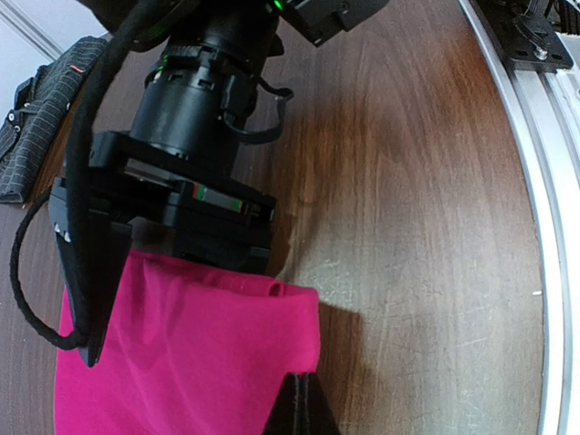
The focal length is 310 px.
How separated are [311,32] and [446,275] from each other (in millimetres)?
145

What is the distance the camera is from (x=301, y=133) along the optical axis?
0.21 meters

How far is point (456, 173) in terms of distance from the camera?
0.17 m

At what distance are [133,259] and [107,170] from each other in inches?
5.08

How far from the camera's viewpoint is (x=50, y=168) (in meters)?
0.31

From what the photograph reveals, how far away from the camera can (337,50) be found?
0.23 m

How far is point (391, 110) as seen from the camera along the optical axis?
0.642 ft

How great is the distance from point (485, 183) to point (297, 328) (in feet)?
0.46

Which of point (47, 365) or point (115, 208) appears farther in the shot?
point (47, 365)

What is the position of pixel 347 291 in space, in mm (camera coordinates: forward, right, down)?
(166, 32, 41)

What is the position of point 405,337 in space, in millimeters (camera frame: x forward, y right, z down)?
(148, 62, 64)

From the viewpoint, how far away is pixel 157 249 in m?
0.21

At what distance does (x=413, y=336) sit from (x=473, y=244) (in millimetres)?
62

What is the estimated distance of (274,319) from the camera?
139mm

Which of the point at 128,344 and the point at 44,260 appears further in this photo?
the point at 44,260

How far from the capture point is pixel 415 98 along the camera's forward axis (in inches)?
7.63

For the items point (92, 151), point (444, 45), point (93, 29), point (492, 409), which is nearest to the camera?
point (92, 151)

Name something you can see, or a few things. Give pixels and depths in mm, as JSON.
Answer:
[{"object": "T-shirt", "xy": [181, 363], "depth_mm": 159}]
